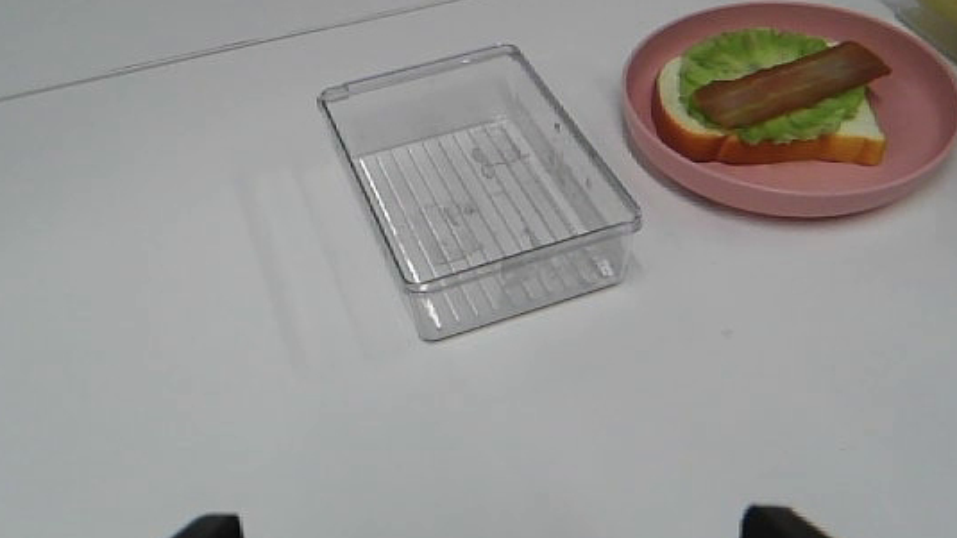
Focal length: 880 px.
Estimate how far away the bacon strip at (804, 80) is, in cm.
57.9
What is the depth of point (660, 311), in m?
0.48
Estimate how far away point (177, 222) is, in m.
0.55
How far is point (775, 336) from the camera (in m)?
0.47
